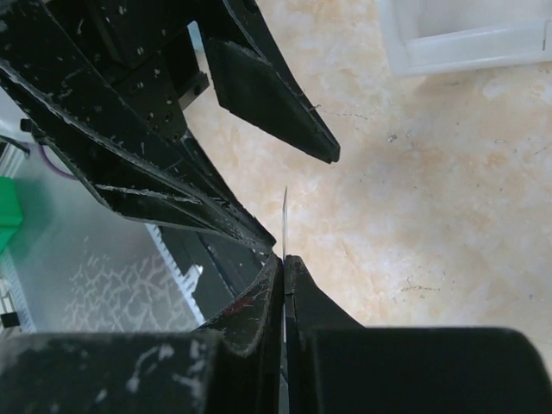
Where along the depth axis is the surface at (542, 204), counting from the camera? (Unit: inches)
10.2
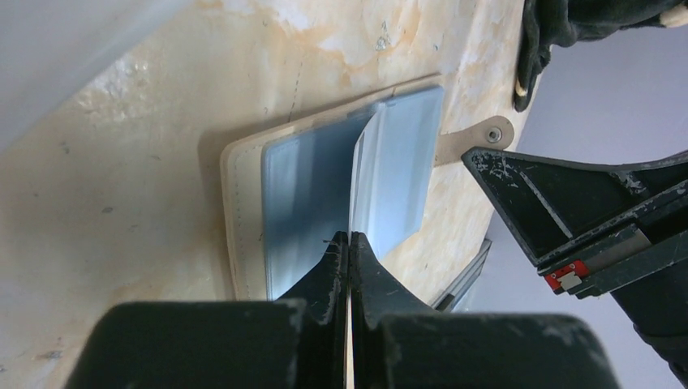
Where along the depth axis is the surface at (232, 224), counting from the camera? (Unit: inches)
4.4
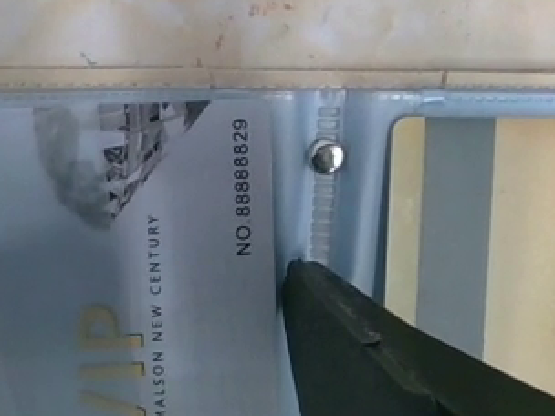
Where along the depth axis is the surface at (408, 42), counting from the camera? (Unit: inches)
6.0
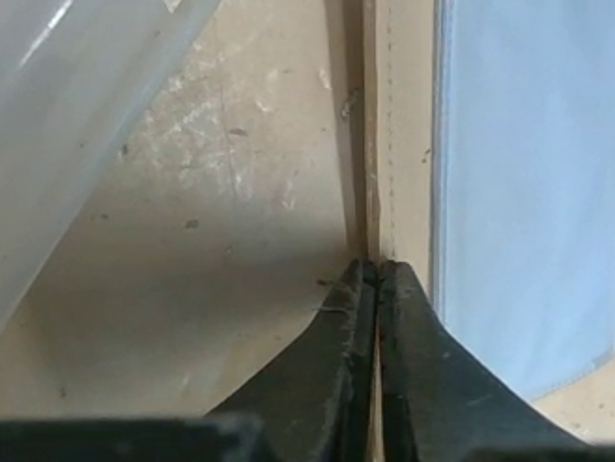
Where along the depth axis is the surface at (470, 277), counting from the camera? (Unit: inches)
6.4
